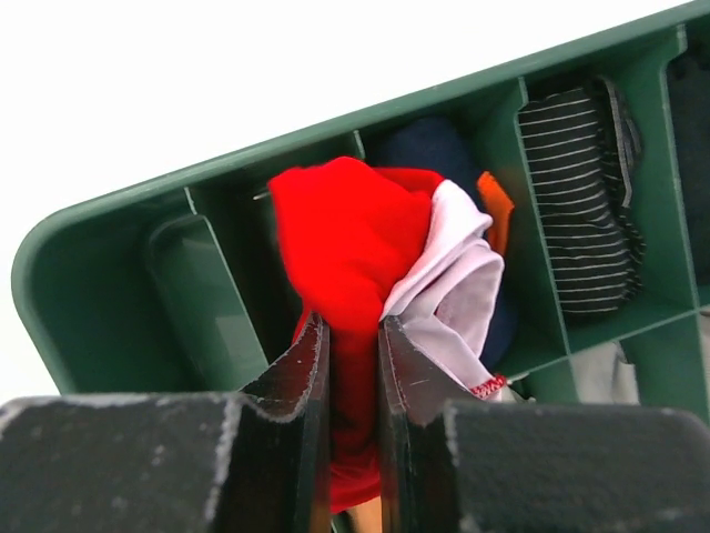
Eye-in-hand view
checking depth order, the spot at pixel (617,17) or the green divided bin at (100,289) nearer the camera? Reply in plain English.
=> The green divided bin at (100,289) sits closer.
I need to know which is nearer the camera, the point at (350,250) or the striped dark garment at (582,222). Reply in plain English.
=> The point at (350,250) is nearer the lens.
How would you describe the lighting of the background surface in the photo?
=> The background surface is very bright and appears almost pure white.
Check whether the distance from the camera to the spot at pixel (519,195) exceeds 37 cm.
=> No.
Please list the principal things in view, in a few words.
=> Green divided bin, folded fabric items, dark gripper fingers
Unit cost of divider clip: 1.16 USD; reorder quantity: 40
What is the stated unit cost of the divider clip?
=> The stated unit cost of the divider clip is 1.16 USD.
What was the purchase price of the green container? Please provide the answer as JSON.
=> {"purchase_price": null, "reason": "The price cannot be determined from the photo."}
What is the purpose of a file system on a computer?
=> A file system organizes how data is stored, named and retrieved on a storage device.
